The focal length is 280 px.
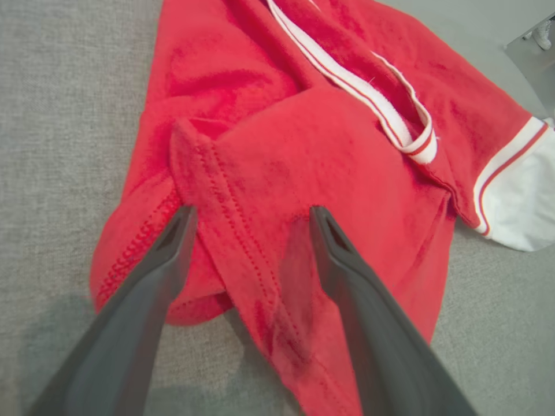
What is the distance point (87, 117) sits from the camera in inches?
4.23

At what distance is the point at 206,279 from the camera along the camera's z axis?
0.103m

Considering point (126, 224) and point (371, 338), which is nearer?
point (371, 338)

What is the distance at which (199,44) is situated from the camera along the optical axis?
0.412ft

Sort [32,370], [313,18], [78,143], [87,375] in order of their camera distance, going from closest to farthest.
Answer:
[87,375]
[32,370]
[78,143]
[313,18]

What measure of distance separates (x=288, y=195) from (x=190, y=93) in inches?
2.54

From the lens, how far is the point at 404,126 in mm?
174

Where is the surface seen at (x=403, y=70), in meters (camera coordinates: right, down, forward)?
(0.089, -0.097, 0.205)

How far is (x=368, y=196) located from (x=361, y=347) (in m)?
0.071

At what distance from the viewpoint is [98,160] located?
0.105 m

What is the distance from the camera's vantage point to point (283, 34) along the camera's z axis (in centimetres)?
14.2

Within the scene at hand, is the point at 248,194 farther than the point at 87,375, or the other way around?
the point at 248,194

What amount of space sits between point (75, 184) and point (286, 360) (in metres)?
0.104

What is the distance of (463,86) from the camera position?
8.44 inches

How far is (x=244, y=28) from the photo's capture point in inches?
5.64

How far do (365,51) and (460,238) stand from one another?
0.138m

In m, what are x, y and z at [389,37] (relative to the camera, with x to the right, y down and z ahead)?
(0.081, -0.124, 0.208)

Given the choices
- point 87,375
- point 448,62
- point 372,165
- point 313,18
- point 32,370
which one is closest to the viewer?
point 87,375

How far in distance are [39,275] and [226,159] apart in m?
0.075

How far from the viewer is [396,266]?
14.2cm

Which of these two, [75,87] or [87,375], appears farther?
[75,87]

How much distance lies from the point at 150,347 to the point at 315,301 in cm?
6.3

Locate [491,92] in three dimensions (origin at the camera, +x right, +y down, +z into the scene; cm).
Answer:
(15.6, -8.4, 21.6)
